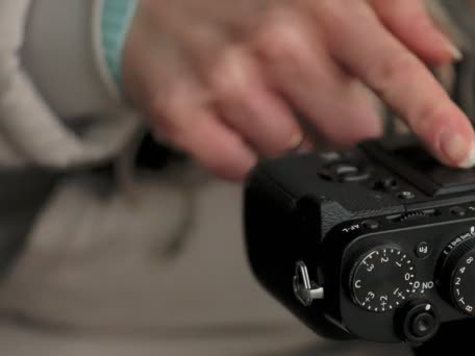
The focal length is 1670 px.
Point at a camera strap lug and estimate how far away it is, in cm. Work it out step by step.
Pixel: (305, 285)
Edge pixels: (297, 262), (311, 304)
Span in pixels = √((311 − 297)² + (304 − 262)²) = 44 px
Physical span ≈ 1.3 cm
Depth = focal length × physical span ÷ span in pixels = 1670 × 1.3 ÷ 44 = 49.3 cm
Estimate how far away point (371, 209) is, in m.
0.480
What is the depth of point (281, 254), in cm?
50.6
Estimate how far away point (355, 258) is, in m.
0.464
